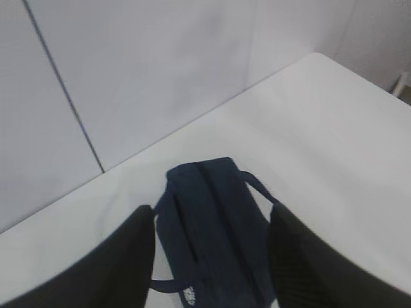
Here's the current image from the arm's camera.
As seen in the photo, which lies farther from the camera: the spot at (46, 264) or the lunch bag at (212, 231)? the spot at (46, 264)
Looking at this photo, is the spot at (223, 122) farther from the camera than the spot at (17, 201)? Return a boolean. true
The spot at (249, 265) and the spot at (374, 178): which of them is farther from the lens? the spot at (374, 178)
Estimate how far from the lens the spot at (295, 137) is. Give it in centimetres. 71.1 cm
